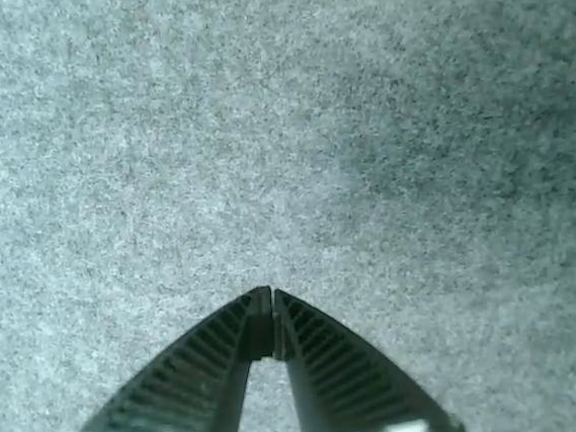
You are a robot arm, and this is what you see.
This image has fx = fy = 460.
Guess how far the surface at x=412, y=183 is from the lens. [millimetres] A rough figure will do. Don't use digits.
one hundred sixty-eight millimetres
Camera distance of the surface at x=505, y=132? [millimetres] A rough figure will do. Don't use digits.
one hundred fifty-nine millimetres
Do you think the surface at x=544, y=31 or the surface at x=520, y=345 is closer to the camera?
the surface at x=544, y=31
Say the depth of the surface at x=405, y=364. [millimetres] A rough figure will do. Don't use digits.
one hundred eighty-three millimetres
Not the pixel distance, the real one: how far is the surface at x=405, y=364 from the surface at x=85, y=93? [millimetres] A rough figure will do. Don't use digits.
one hundred sixty-five millimetres
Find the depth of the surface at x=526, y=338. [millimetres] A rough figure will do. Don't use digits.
one hundred seventy-three millimetres
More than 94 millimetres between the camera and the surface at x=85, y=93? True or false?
true
